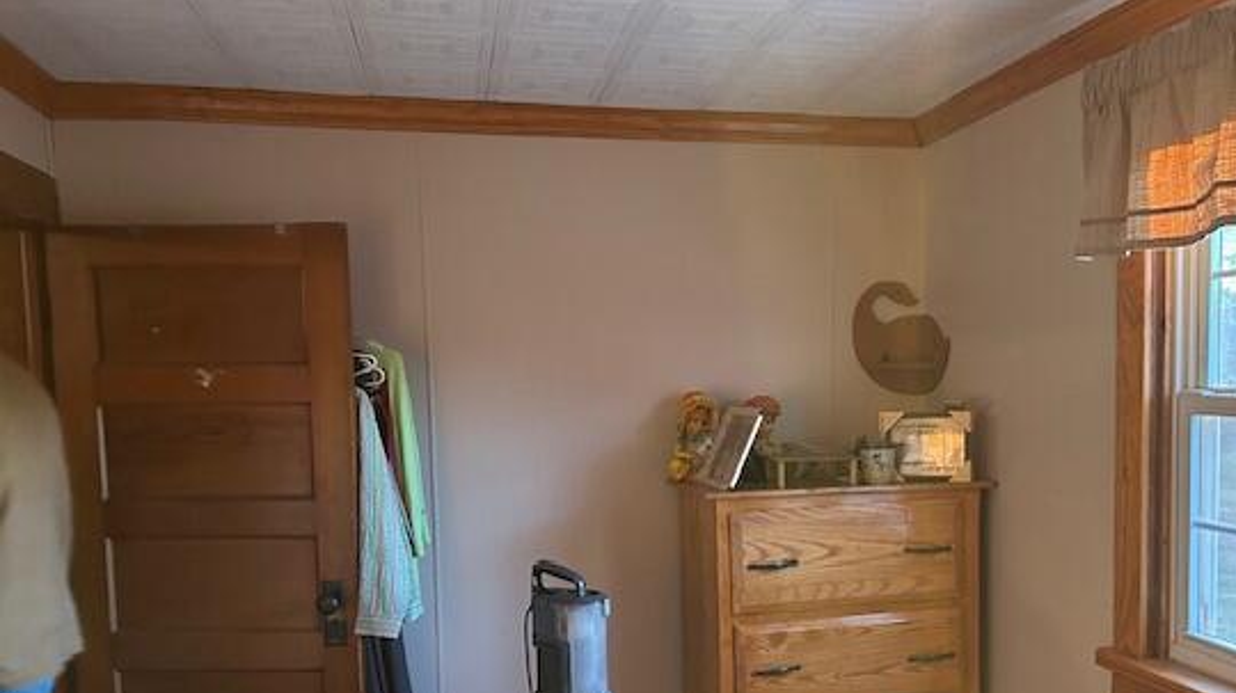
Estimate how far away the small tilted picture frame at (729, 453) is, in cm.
283.4
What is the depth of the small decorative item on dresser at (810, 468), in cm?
286.3
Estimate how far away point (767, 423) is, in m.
2.975
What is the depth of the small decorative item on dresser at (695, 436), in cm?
302.7
